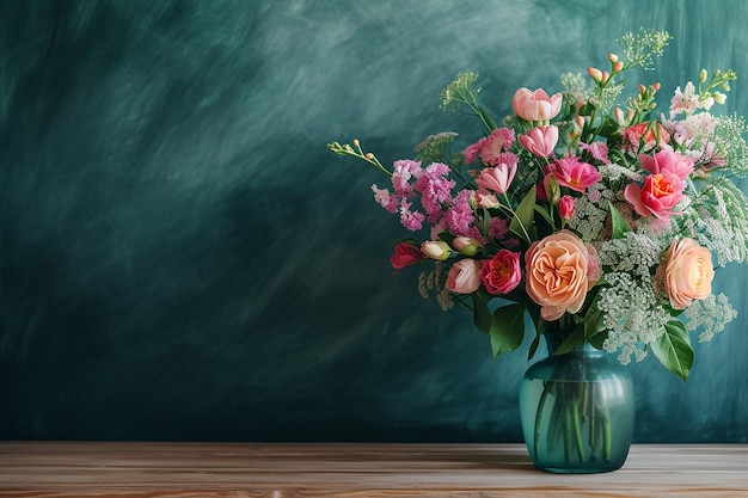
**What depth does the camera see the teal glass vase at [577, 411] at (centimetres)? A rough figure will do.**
145 centimetres

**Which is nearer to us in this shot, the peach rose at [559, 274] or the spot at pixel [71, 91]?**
The peach rose at [559, 274]

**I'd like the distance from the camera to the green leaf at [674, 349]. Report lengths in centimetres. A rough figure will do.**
144 centimetres

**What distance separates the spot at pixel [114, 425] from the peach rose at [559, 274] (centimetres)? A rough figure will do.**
64 centimetres

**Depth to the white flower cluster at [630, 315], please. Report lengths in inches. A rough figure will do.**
54 inches

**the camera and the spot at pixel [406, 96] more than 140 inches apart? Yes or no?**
No

